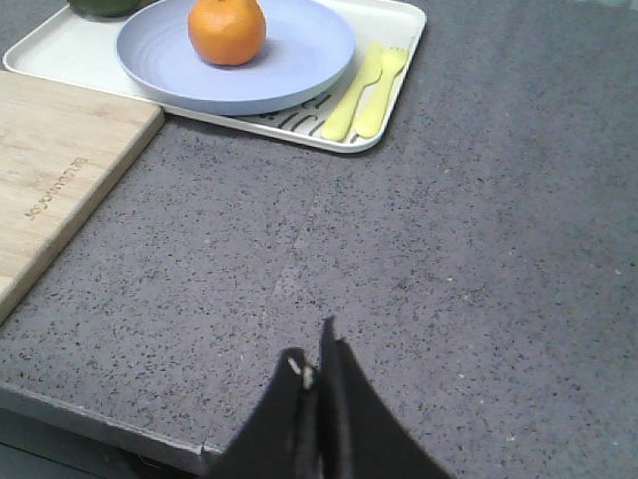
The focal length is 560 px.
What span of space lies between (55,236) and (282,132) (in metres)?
0.20

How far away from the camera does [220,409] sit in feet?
1.07

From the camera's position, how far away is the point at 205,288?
38.3 cm

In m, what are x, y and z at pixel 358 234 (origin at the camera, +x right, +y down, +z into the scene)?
(0.029, -0.003, 0.419)

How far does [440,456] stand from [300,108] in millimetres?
323

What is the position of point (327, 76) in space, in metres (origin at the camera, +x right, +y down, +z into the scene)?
(0.008, -0.152, 0.526)

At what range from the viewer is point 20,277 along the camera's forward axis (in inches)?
14.82

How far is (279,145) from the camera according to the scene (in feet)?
1.60

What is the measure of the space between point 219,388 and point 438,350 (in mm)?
137

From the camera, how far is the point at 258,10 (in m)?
0.53

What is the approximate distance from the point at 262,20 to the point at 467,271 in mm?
306

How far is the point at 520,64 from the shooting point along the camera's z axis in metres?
0.58

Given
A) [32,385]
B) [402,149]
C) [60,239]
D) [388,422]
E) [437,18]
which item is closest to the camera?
[388,422]

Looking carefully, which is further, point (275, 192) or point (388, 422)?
point (275, 192)

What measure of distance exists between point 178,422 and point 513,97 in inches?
16.57

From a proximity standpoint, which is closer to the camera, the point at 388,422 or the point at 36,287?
the point at 388,422

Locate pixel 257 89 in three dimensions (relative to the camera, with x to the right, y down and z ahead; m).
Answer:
(-0.057, -0.139, 0.522)

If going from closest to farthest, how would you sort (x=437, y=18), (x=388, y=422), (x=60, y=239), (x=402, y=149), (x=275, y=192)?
(x=388, y=422), (x=60, y=239), (x=275, y=192), (x=402, y=149), (x=437, y=18)

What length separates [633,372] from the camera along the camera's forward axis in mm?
352

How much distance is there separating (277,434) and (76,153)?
0.43 m

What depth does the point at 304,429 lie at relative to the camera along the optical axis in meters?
0.09

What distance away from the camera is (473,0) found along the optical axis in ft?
2.21

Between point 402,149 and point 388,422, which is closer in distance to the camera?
point 388,422
